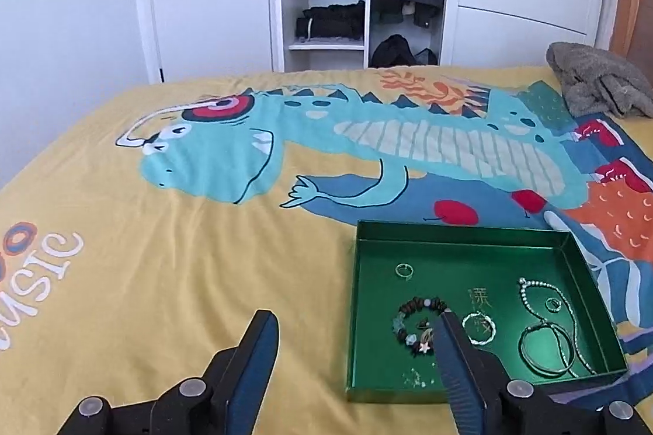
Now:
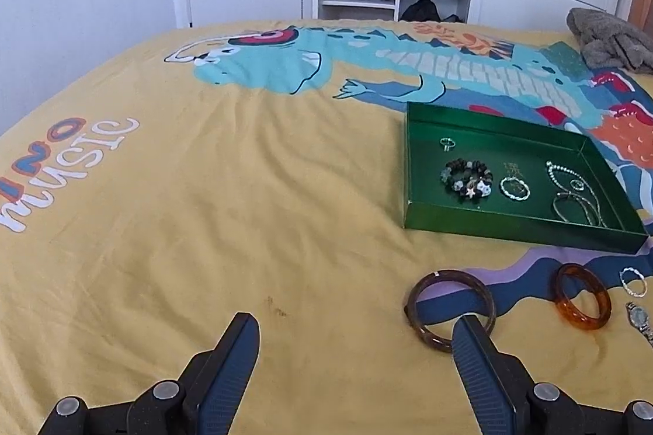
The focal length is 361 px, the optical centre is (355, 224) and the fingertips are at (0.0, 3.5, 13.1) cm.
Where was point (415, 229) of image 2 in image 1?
[360, 403]
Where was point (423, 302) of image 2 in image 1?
out of view
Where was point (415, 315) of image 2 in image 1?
out of view
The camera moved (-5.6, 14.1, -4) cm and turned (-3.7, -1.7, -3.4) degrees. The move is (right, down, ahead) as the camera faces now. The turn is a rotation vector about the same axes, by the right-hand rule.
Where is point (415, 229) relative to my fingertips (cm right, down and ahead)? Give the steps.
In image 1: (360, 403)
Lens distortion: too large to triangulate
Depth ≈ 35.5 cm
Right of the camera = (x − centre x) × depth / focal length = (415 − 355) × 35.5 / 361 = 5.9 cm
Down from the camera = (y − centre y) × depth / focal length = (229 − 224) × 35.5 / 361 = 0.5 cm
Offset = (right, down, depth) − fingertips = (5.9, 0.5, 35.5) − (0.0, 3.5, 13.1) = (5.9, -3.0, 22.4) cm
Is that point where the fingertips would close? no
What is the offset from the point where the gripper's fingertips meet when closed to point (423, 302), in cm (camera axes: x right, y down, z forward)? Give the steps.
In image 1: out of view, so can't triangulate
Depth ≈ 29.6 cm
Right of the camera ≈ 5.8 cm
Down from the camera ≈ 6.7 cm
Offset = (right, down, depth) − fingertips = (5.8, 6.7, 29.6) − (0.0, 3.5, 13.1) = (5.8, 3.2, 16.5) cm
Is that point where the fingertips would close? no
